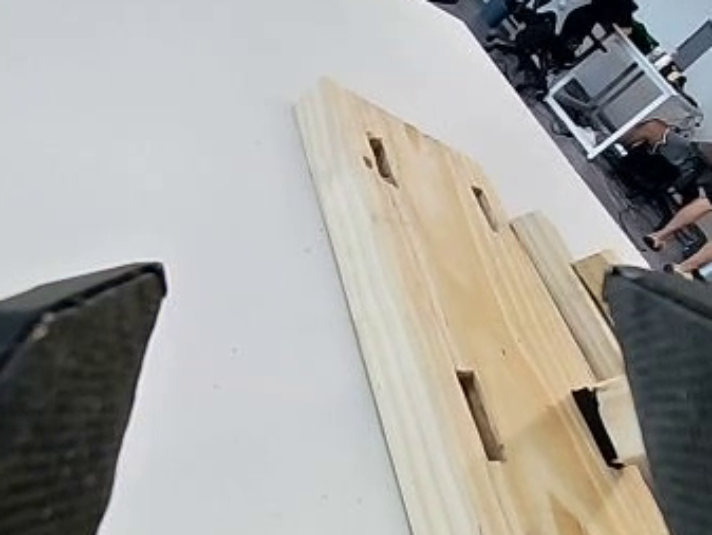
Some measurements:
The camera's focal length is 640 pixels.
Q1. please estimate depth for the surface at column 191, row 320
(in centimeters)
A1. 21.4

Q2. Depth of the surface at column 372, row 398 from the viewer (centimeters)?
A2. 25.6

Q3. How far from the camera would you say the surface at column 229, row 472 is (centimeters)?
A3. 19.1

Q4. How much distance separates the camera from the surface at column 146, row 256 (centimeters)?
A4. 21.6

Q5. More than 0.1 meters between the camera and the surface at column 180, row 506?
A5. Yes

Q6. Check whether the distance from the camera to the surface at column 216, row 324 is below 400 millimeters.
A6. Yes

